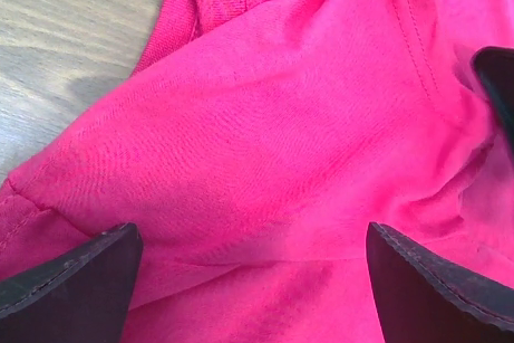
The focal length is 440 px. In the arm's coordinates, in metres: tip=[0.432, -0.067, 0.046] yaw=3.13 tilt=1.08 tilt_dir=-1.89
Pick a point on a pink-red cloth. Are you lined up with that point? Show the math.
Pink-red cloth: pixel (302, 103)
Going straight down, the gripper lands at: (228, 232)
Gap right in the image ≈ 0.029 m
Gap up in the image ≈ 0.053 m
Image right, in the arm's axes = (cos(yaw), sin(yaw)) = (cos(3.13), sin(3.13)) = (-1.000, 0.012)
Image up, in the arm's axes = (-sin(yaw), cos(yaw)) = (-0.012, -1.000)
Move = gap right × image right + gap up × image up = 0.029 × (-1.000, 0.012) + 0.053 × (-0.012, -1.000) = (-0.030, -0.053) m
New position = tip + move = (0.432, -0.067) + (-0.030, -0.053) = (0.402, -0.120) m
Length of the move = √((-0.030)² + (-0.053)²) = 0.061 m
Lined up (within 0.02 m)? 0.061 ≥ 0.02, so no
